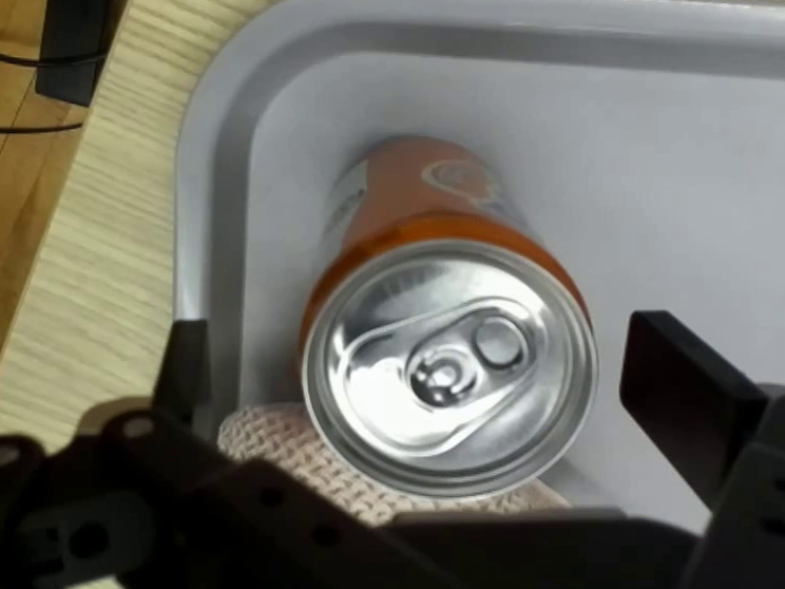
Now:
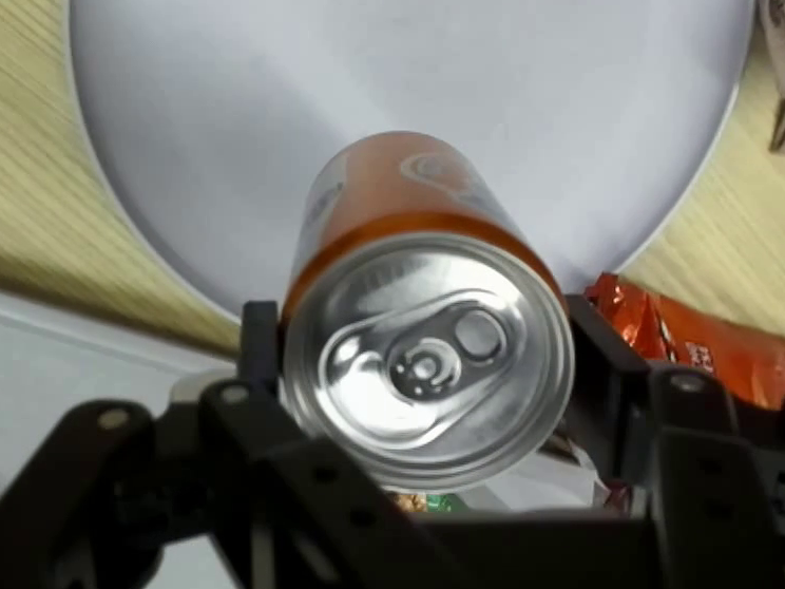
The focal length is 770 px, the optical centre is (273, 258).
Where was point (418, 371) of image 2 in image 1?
moved
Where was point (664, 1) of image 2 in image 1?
out of view
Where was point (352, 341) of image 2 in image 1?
moved
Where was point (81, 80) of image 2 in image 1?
out of view
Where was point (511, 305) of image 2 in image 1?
moved
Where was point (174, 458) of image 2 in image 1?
on the gripper
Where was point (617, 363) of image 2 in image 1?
on the gripper
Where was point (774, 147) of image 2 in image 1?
out of view
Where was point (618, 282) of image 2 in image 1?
out of view
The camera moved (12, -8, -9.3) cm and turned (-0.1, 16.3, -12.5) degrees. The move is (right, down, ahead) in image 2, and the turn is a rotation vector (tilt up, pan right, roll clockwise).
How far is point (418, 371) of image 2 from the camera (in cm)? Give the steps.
In image 1: it moved, so can't triangulate
Depth ≈ 14.7 cm
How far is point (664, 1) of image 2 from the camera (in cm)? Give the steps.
In image 1: out of view, so can't triangulate
Depth ≈ 30.7 cm
